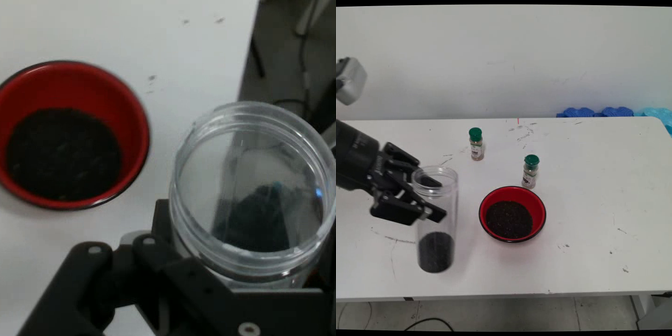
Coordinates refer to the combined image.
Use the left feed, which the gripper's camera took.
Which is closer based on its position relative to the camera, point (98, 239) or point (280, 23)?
point (98, 239)

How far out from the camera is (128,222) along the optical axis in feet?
1.478

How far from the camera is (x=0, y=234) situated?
0.421m

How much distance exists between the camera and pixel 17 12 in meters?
0.523

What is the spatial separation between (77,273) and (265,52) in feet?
4.088

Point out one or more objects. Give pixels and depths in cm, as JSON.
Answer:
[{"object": "bowl", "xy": [65, 132], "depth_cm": 44.0}]

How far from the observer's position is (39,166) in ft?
1.348

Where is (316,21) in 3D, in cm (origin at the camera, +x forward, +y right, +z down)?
(134.8, 44.4, -43.9)

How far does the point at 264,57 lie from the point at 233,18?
72.1 cm

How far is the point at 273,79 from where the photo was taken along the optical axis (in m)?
1.251

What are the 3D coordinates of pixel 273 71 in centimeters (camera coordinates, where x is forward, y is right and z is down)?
(126.2, 29.8, -27.1)

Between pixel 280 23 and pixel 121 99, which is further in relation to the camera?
pixel 280 23

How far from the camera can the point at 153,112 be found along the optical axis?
1.666 feet

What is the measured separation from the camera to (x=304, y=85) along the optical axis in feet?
4.131

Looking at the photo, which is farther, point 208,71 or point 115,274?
point 208,71

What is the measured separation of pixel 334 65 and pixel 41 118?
1.074 meters

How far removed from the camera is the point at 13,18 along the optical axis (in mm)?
519

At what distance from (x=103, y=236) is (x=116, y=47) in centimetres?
23.2
